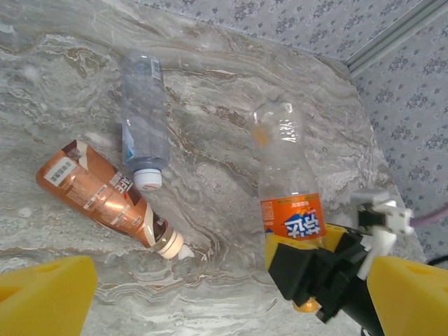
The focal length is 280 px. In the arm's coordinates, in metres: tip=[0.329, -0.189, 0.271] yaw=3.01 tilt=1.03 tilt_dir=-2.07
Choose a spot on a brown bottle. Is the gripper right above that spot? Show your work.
Brown bottle: pixel (98, 196)
Going straight down, the gripper lands at: (109, 296)
Error right in the image ≈ -0.036 m
Error up in the image ≈ 0.086 m
Image right, in the arm's axes = (cos(yaw), sin(yaw)) = (cos(3.01), sin(3.01)) = (-0.991, 0.131)
Image up, in the arm's axes = (-sin(yaw), cos(yaw)) = (-0.131, -0.991)
Move = error right × image right + error up × image up = -0.036 × (-0.991, 0.131) + 0.086 × (-0.131, -0.991) = (0.024, -0.090) m
Goal = tip + move = (0.329, -0.189) + (0.024, -0.090) = (0.353, -0.279) m
Distance to move = √(0.024² + (-0.090)²) = 0.093 m
Lined up (within 0.02 m)? 0.093 ≥ 0.02, so no
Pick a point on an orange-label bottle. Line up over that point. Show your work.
Orange-label bottle: pixel (290, 210)
Going straight down, the gripper lands at: (109, 296)
Error right in the image ≈ 0.151 m
Error up in the image ≈ 0.086 m
Image right, in the arm's axes = (cos(yaw), sin(yaw)) = (cos(3.01), sin(3.01)) = (-0.991, 0.131)
Image up, in the arm's axes = (-sin(yaw), cos(yaw)) = (-0.131, -0.991)
Move = error right × image right + error up × image up = 0.151 × (-0.991, 0.131) + 0.086 × (-0.131, -0.991) = (-0.161, -0.065) m
Goal = tip + move = (0.329, -0.189) + (-0.161, -0.065) = (0.168, -0.254) m
Distance to move = √((-0.161)² + (-0.065)²) = 0.174 m
Already lined up (within 0.02 m)? 0.174 ≥ 0.02, so no
